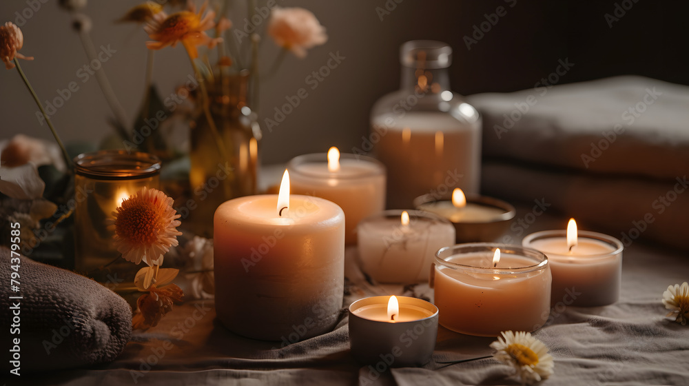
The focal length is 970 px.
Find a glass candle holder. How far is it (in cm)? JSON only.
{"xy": [100, 205], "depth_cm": 60.9}
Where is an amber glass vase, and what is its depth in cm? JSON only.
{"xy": [224, 156], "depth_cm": 70.1}
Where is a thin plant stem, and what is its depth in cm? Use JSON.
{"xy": [210, 116], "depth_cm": 68.7}
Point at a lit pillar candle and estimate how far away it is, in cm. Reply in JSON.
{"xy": [278, 265], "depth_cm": 57.3}
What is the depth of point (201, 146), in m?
0.709
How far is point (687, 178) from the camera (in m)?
0.710
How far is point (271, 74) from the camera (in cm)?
96.6
